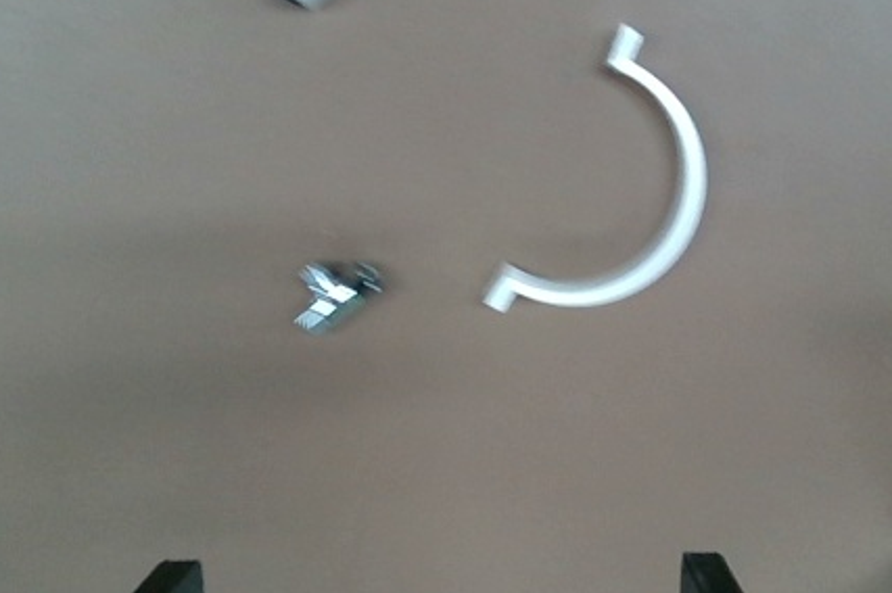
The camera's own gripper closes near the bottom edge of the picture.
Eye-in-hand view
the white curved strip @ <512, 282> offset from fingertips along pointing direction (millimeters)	360
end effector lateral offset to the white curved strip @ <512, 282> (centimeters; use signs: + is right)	2
